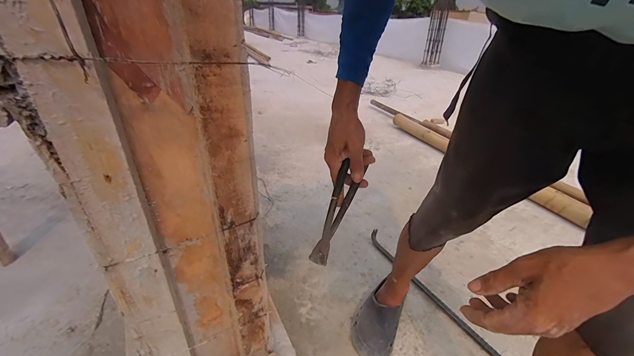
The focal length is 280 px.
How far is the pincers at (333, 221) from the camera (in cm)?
47.0
